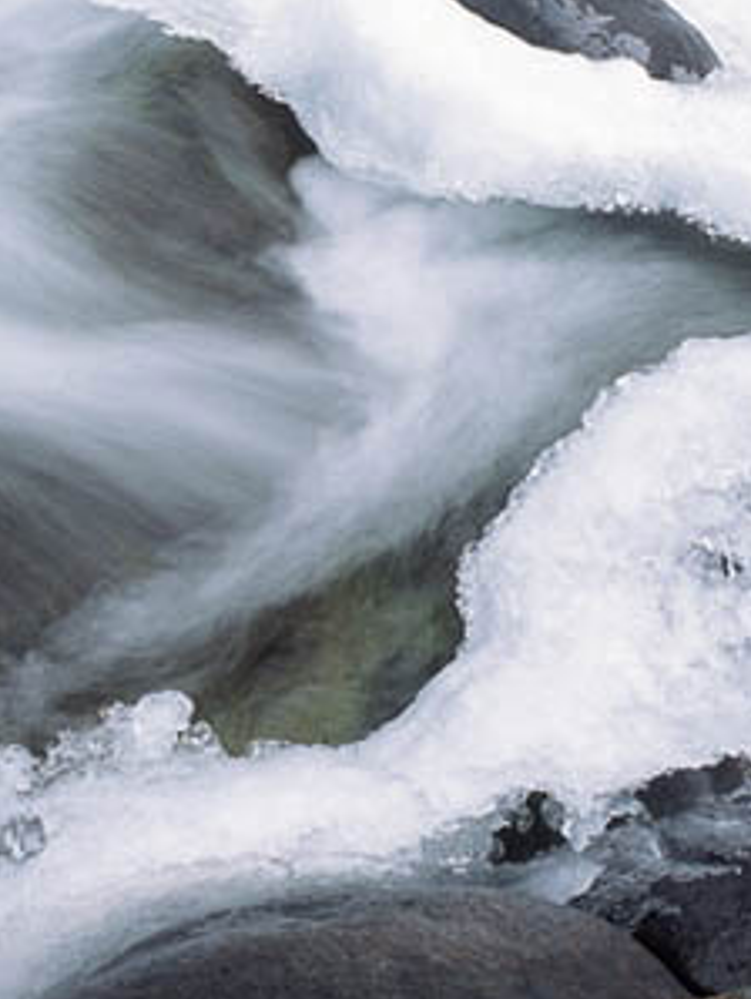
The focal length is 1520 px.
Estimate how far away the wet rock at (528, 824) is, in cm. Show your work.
Edge pixels: (491, 839), (567, 839)
Actual size ≈ 17.8 cm
Size in the image = 567 − 491 = 76 px
Distance = focal length × actual size ÷ size in the image = 1520 × 17.8 ÷ 76 = 356.0 cm
